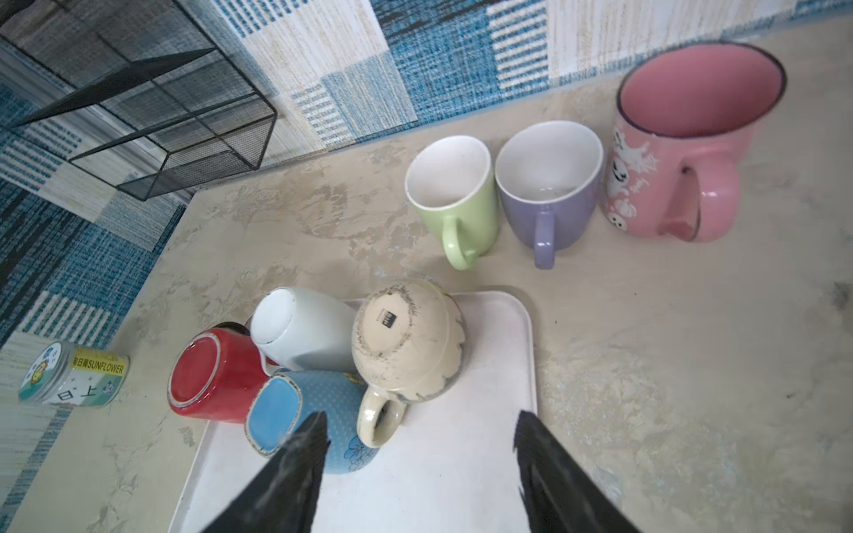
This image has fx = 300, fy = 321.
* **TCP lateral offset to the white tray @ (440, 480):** right: 15 mm
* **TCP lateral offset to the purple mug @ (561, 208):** right: 112 mm
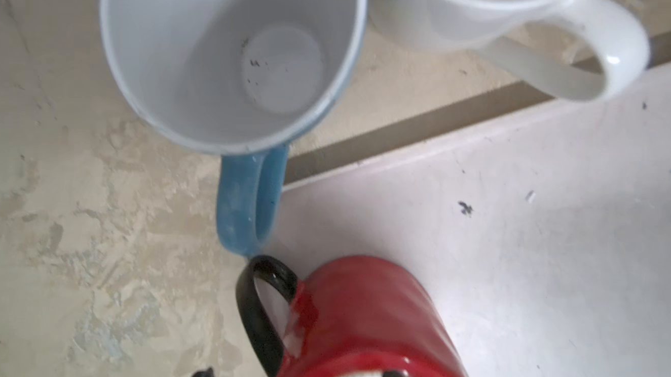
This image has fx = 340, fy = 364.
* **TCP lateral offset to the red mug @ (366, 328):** right: 26 mm
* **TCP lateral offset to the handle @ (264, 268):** left: 21 mm
